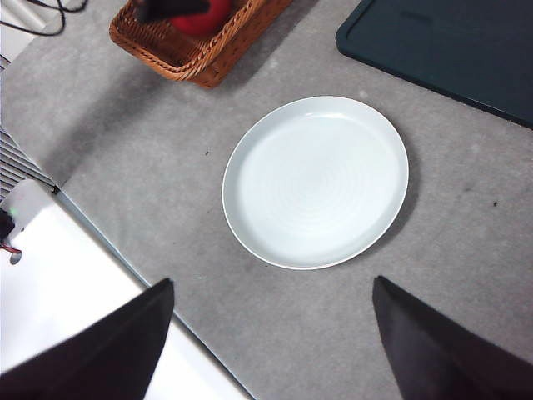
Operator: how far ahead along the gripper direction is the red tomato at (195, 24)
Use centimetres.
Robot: Approximately 42.6 centimetres
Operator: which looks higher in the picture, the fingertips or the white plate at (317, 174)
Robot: The white plate at (317, 174)
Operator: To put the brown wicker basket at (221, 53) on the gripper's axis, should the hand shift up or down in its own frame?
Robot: Up
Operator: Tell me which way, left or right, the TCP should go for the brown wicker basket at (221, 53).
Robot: Left
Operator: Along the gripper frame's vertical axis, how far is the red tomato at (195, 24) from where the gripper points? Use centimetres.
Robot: Up 10.5 centimetres
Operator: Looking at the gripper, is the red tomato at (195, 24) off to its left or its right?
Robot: Left
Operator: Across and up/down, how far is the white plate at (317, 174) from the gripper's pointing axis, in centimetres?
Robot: Right 4.5 centimetres, down 4.3 centimetres
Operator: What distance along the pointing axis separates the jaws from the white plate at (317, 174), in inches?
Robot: Approximately 10.3 inches
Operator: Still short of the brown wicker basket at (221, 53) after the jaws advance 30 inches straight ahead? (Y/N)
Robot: N
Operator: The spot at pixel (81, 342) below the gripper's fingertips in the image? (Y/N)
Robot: Y
